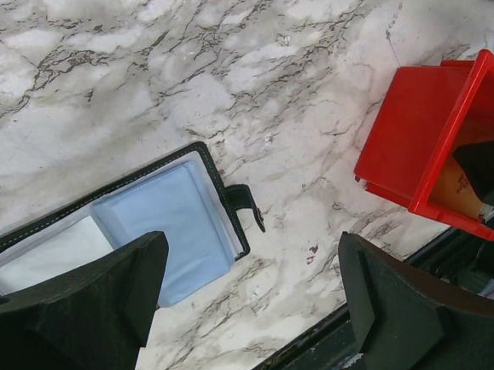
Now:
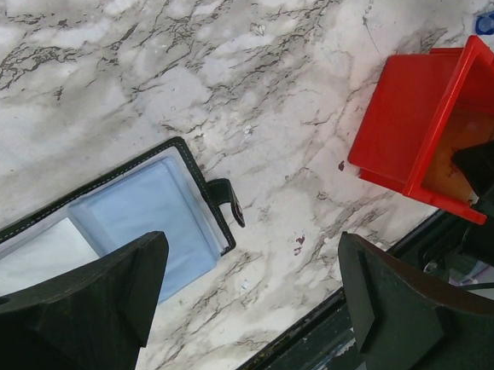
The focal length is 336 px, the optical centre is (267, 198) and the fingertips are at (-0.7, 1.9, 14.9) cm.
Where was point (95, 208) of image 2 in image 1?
[116, 207]
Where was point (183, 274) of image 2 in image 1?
[196, 277]
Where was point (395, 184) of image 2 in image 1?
[401, 199]
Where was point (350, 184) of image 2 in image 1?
[365, 195]
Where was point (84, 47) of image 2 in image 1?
[117, 51]
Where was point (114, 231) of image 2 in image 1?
[134, 231]
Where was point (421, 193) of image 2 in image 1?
[428, 208]
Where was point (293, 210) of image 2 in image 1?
[308, 218]
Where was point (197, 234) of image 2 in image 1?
[213, 237]
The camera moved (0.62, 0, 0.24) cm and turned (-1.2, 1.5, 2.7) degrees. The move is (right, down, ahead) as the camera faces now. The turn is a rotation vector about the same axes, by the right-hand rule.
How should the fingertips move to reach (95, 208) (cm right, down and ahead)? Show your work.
In image 1: (116, 207)
Lens distortion: small, but the parallax is too slight for a reliable depth
Estimated depth ≈ 20.5 cm
Right of the camera = (x - centre x) × depth / focal length = (95 - 267) × 20.5 / 336 = -10.5 cm
Down from the camera = (y - centre y) × depth / focal length = (208 - 198) × 20.5 / 336 = 0.6 cm
Offset = (right, down, depth) - fingertips = (-10.5, 0.6, 20.5) - (-0.7, 1.9, 14.9) = (-9.8, -1.3, 5.6) cm
If I closed now, would that point be between the fingertips? no
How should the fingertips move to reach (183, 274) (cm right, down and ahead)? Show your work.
In image 1: (196, 277)
Lens distortion: small
Corrected for the turn = (196, 277) rotated by (1.2, -1.5, -2.7) degrees = (191, 274)
Disparity in x = 191 - 183 = 8 px, too small to triangulate
Estimated depth ≈ 25.2 cm
Right of the camera = (x - centre x) × depth / focal length = (183 - 267) × 25.2 / 336 = -6.3 cm
Down from the camera = (y - centre y) × depth / focal length = (274 - 198) × 25.2 / 336 = 5.7 cm
Offset = (right, down, depth) - fingertips = (-6.3, 5.7, 25.2) - (-0.7, 1.9, 14.9) = (-5.6, 3.8, 10.3) cm
If I closed now, would that point be between the fingertips? no
